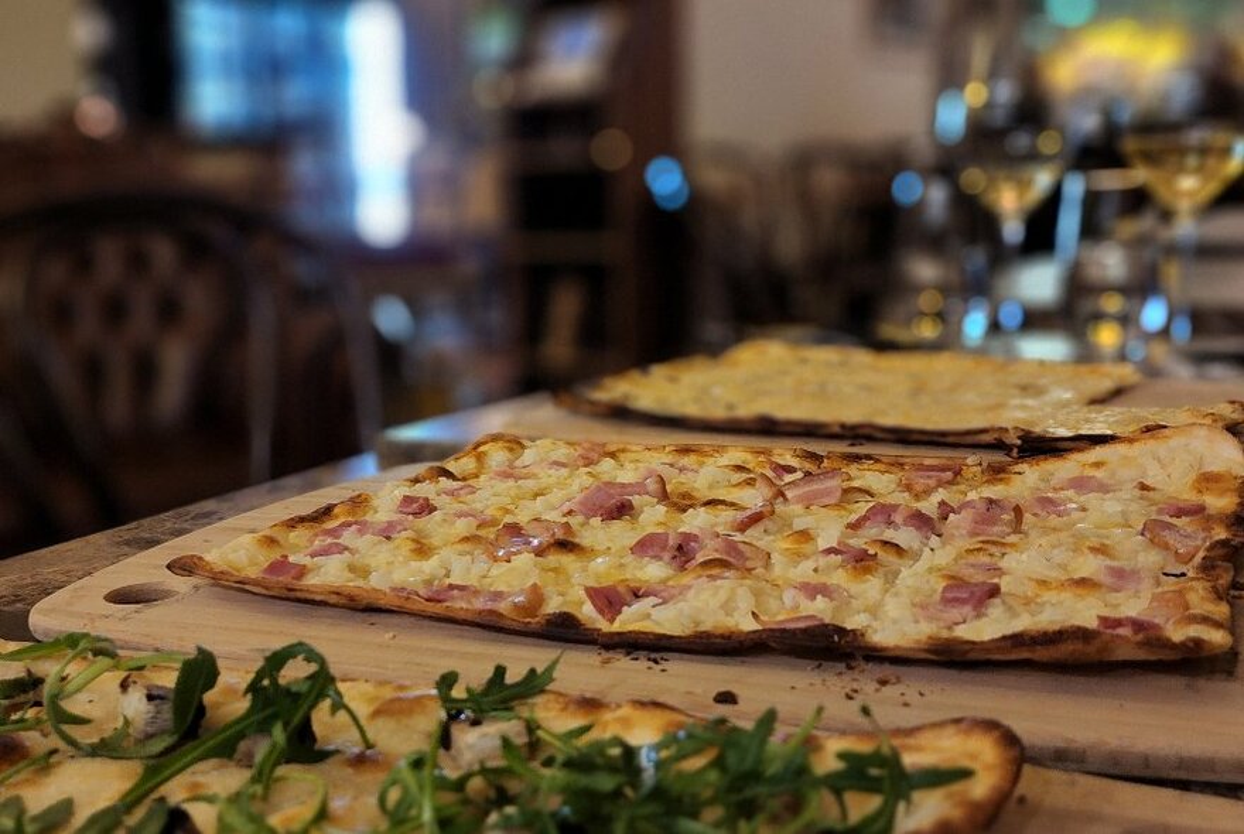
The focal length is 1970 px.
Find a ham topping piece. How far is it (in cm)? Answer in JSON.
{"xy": [626, 597], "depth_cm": 66.5}
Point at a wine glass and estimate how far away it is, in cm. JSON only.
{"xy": [1010, 201], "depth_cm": 125.1}
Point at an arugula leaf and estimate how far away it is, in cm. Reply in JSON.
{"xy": [183, 714], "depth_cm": 59.4}
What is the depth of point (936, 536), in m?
0.701
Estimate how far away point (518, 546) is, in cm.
70.5
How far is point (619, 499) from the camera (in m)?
0.744
